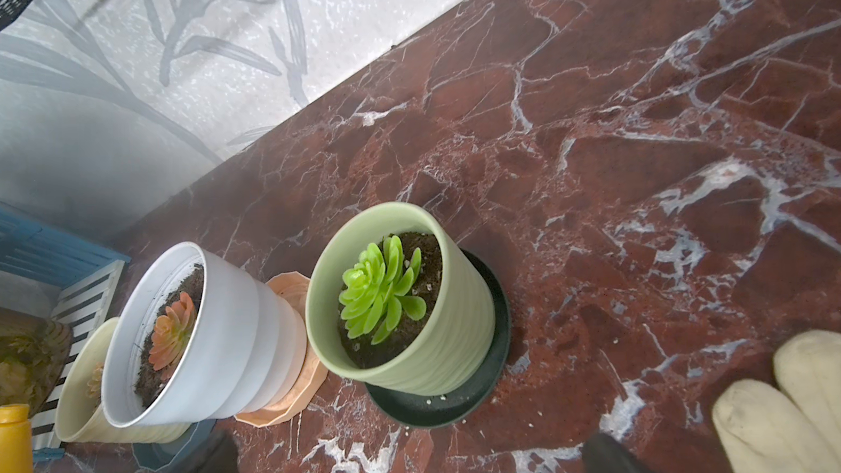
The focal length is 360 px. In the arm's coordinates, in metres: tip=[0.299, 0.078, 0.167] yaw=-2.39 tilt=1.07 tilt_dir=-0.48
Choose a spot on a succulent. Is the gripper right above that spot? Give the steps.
Succulent: pixel (375, 297)
Where the gripper would land: (550, 454)
Error right in the picture ≈ -0.068 m
Error up in the picture ≈ 0.076 m
Picture right, in the arm's axes = (cos(yaw), sin(yaw)) = (cos(-2.39), sin(-2.39)) = (-0.731, -0.683)
Picture up, in the arm's axes = (-sin(yaw), cos(yaw)) = (0.683, -0.731)
Move = error right * picture right + error up * picture up = -0.068 * (-0.731, -0.683) + 0.076 * (0.683, -0.731) = (0.102, -0.009) m
New position = tip + move = (0.299, 0.078) + (0.102, -0.009) = (0.401, 0.069) m
Length of the move = sqrt(0.102^2 + (-0.009)^2) = 0.102 m
Lined up (within 0.02 m)? 0.102 >= 0.02, so no
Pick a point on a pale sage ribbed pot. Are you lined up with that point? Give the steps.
Pale sage ribbed pot: pixel (446, 350)
Where the gripper would land: (550, 454)
Error right in the picture ≈ -0.032 m
Error up in the picture ≈ 0.046 m
Picture right, in the arm's axes = (cos(yaw), sin(yaw)) = (cos(-2.39), sin(-2.39)) = (-0.731, -0.683)
Picture up, in the arm's axes = (-sin(yaw), cos(yaw)) = (0.683, -0.731)
Move = error right * picture right + error up * picture up = -0.032 * (-0.731, -0.683) + 0.046 * (0.683, -0.731) = (0.055, -0.012) m
New position = tip + move = (0.299, 0.078) + (0.055, -0.012) = (0.354, 0.066) m
Length of the move = sqrt(0.055^2 + (-0.012)^2) = 0.056 m
Lined up (within 0.02 m)? 0.056 >= 0.02, so no
